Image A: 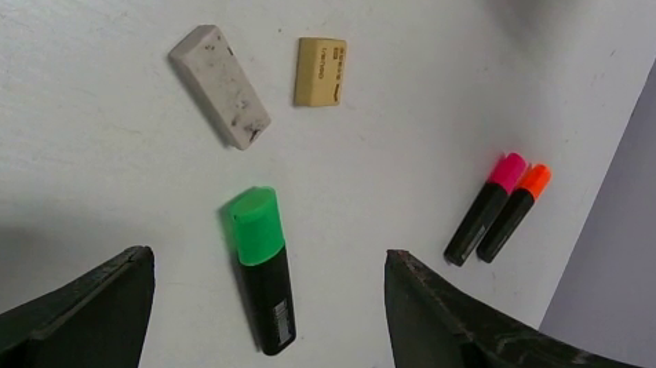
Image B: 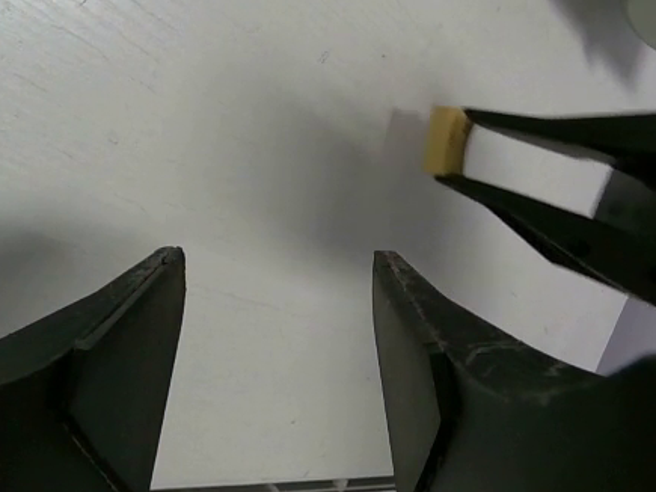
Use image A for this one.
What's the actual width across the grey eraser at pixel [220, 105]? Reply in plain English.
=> I'd say 23 millimeters.
